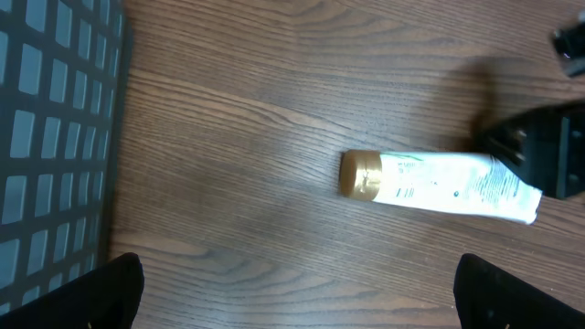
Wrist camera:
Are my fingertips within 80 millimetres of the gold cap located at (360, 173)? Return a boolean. False
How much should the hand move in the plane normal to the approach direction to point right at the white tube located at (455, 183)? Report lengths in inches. Right by 6.0 inches / down by 2.6 inches.
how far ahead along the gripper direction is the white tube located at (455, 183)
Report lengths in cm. 17.3 centimetres.
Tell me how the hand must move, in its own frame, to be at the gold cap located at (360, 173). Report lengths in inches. Right by 2.5 inches / down by 2.2 inches / forward by 6.9 inches.
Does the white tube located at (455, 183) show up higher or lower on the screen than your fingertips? Higher.
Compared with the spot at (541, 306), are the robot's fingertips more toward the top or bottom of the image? Top.
